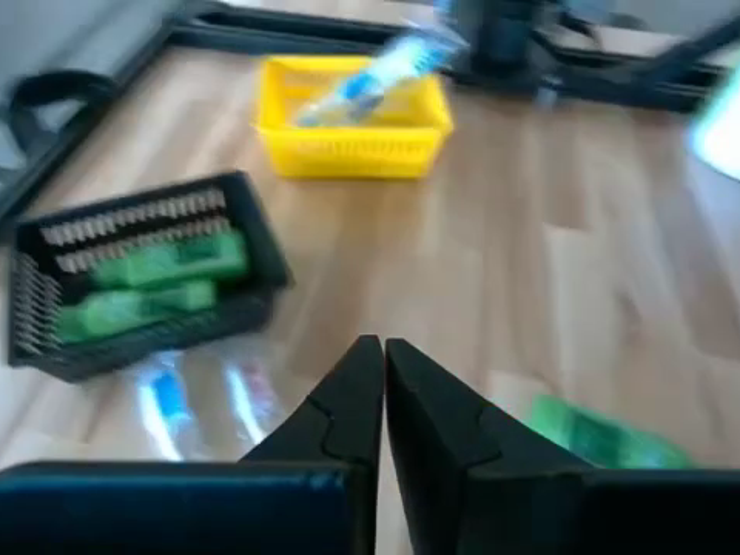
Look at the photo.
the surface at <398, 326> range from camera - 13.4 in
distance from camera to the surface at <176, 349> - 11.9 in
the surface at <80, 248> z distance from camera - 12.8 in
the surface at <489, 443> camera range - 2.5 in
